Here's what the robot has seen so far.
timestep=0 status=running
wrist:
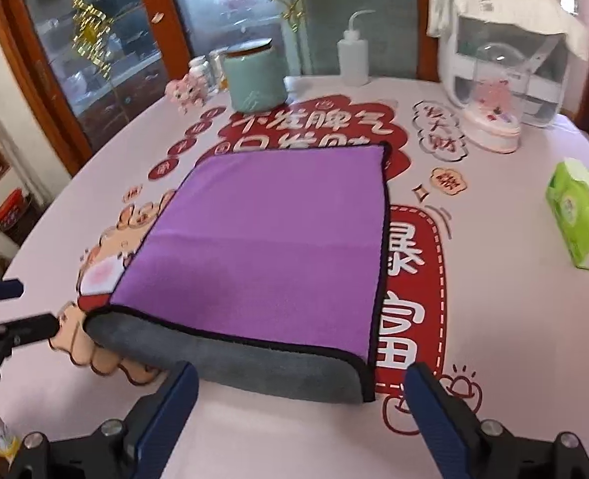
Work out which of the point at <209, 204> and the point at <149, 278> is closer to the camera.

The point at <149, 278>

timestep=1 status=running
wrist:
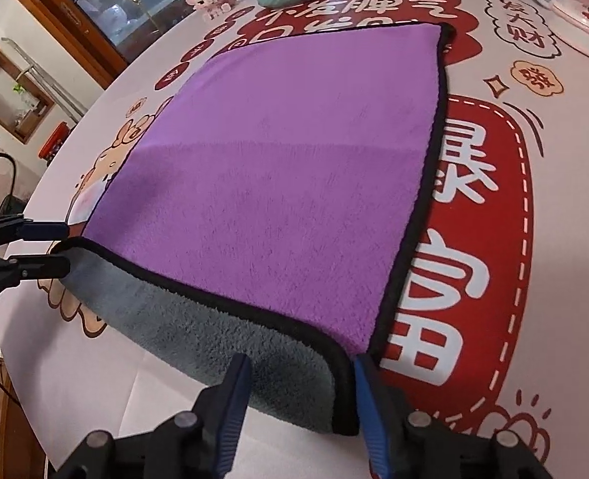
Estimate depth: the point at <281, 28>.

333 millimetres

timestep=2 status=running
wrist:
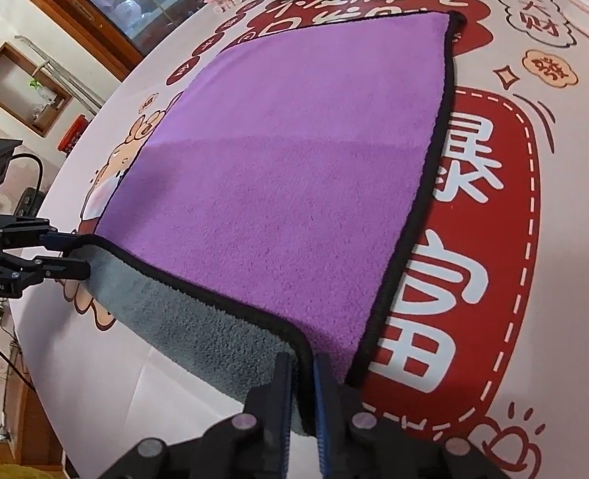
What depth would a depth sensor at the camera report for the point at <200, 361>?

145 millimetres

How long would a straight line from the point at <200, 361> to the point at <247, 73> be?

262 millimetres

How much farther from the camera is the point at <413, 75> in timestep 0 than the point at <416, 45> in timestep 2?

462 millimetres

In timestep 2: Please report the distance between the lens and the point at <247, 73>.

271 millimetres

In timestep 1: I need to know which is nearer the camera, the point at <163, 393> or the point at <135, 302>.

The point at <163, 393>

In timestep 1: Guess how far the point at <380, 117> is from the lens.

186 millimetres

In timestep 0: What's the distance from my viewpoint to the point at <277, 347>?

238 millimetres

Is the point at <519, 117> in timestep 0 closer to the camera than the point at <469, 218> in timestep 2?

No

